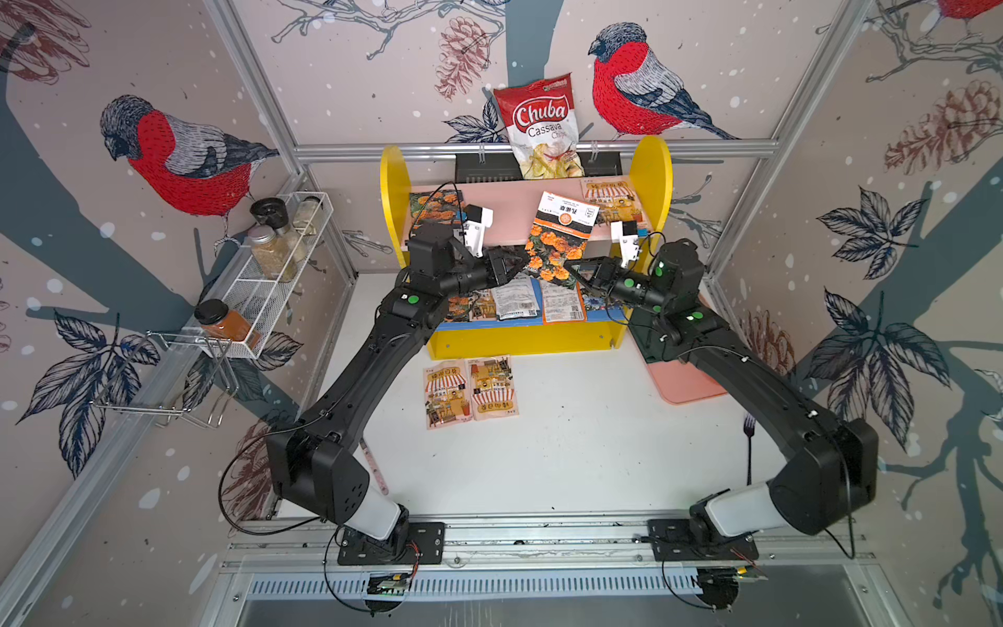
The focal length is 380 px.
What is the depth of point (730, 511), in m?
0.601
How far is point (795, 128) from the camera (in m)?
0.890
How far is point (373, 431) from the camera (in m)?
0.895
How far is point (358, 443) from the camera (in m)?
0.457
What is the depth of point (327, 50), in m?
0.807
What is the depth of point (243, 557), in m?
0.737
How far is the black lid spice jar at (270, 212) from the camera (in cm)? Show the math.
Endpoints: (251, 205), (288, 218)
True size ~ 7.7 cm
Size in pixels = sqrt((288 - 251)**2 + (218 - 205)**2) = 39 px
Depth = focal length * true size / size in pixels = 380 * 7.7 / 39 = 75.0 cm
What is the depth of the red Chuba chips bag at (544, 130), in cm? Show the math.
Endpoints: (509, 135), (578, 124)
True size ~ 16.3 cm
Size in pixels = sqrt((578 - 509)**2 + (135 - 124)**2) = 70 px
Depth = focal length * true size / size in pixels = 380 * 16.3 / 70 = 88.5 cm
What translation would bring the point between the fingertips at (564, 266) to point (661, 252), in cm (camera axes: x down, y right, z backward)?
-0.9, 13.0, 13.0
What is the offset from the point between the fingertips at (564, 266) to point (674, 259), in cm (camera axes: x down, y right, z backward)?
0.4, 14.5, 14.3
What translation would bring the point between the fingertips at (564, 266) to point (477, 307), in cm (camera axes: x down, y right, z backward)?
8.1, -18.5, -23.3
